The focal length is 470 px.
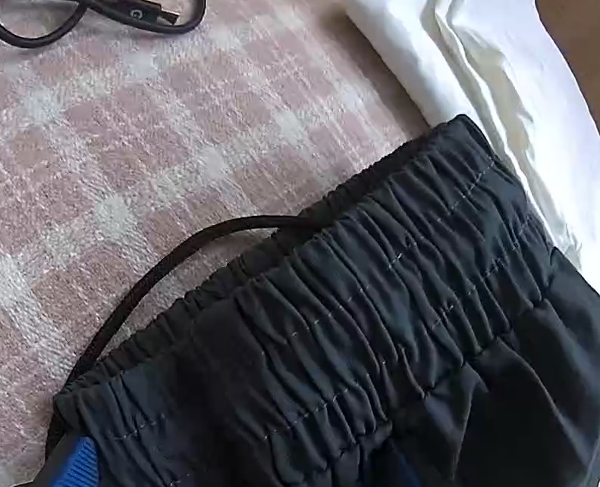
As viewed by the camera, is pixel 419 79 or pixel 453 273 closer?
pixel 453 273

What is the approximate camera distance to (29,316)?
0.114m

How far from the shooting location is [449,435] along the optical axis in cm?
11.0

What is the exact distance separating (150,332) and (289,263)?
4.3 centimetres

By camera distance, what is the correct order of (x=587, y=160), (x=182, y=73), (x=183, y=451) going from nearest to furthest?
(x=183, y=451), (x=182, y=73), (x=587, y=160)

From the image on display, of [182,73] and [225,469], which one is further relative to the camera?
[182,73]

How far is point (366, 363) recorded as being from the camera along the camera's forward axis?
0.112 metres

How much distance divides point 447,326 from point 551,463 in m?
0.053

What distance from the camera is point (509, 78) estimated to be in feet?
0.714

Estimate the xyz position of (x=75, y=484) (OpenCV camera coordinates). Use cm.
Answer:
(-5.0, 5.4, 8.6)

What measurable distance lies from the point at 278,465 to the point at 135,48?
0.488 ft

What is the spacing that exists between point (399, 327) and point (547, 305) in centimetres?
5.1

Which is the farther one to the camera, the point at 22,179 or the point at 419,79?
the point at 419,79

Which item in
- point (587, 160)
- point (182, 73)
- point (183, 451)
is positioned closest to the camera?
point (183, 451)

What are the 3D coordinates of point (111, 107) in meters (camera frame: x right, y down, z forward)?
(-0.062, -0.048, 0.144)

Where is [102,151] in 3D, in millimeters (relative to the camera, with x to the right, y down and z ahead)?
(-62, -31, 138)

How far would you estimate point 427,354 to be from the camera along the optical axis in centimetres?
11.6

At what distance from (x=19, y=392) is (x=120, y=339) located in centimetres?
3.4

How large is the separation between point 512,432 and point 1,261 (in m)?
0.155

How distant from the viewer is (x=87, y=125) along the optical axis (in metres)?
0.138

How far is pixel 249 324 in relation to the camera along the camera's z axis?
0.365 feet

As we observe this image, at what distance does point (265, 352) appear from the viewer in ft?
0.358

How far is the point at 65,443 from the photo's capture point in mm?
96
